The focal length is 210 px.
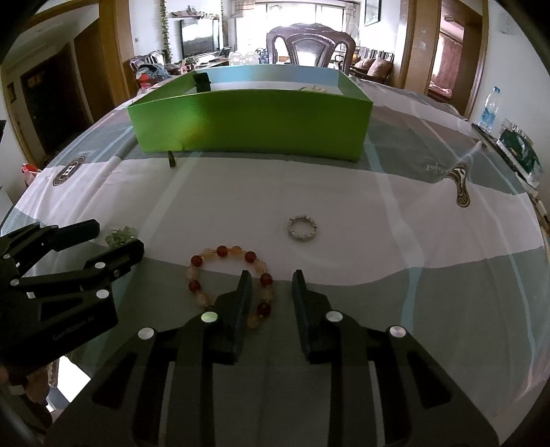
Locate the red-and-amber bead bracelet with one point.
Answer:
[230, 275]

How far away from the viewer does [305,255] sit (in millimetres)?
142

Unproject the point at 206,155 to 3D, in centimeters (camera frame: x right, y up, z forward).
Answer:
(-7.5, 7.8, 22.5)

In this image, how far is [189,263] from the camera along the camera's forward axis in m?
0.14

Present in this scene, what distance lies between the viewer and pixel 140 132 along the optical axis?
208 mm

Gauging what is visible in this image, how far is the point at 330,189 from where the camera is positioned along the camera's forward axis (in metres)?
0.19

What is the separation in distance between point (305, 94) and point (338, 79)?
20.7cm

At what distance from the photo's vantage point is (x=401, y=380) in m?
0.04

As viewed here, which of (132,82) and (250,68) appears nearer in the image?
(250,68)

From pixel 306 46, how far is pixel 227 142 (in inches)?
38.74

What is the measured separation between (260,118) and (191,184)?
93mm

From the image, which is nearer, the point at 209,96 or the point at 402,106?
the point at 209,96

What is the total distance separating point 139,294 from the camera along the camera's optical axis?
120mm

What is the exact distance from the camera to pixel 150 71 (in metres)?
1.99

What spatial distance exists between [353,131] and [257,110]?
97mm

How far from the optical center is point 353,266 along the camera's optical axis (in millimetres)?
136

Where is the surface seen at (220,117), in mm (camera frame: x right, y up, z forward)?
(-52, 108, 192)

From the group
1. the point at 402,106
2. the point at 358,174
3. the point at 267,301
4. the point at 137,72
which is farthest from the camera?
the point at 137,72
